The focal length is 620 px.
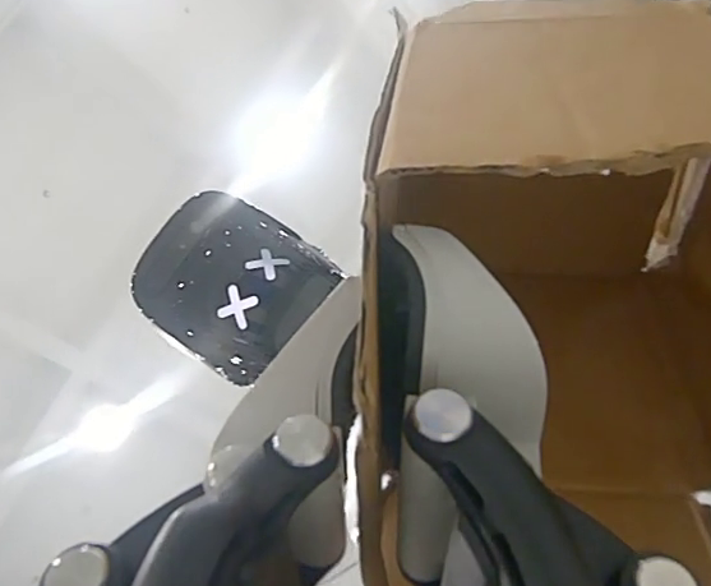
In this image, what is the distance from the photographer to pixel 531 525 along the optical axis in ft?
0.23

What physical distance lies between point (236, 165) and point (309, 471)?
4.04 m

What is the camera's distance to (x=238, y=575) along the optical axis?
73 millimetres

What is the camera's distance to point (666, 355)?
0.557 feet

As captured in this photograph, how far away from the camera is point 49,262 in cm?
366.3

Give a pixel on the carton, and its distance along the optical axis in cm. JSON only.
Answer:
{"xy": [604, 109], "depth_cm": 10.1}

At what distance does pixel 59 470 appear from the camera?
396.7cm

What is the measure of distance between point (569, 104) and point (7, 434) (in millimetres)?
4470

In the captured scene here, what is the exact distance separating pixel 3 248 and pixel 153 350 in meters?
1.09

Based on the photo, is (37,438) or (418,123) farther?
(37,438)

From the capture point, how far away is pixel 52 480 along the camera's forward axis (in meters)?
3.97

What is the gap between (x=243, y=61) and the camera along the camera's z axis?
3835 millimetres

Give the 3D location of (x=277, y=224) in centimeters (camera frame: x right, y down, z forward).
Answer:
(-6.7, -7.0, 62.2)

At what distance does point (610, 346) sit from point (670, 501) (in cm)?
4.3

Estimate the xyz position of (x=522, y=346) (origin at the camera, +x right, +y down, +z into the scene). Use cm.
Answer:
(2.7, 0.8, 9.4)

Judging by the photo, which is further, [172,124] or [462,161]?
[172,124]

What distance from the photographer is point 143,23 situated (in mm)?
3558

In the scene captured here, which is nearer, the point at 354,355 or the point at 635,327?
the point at 354,355
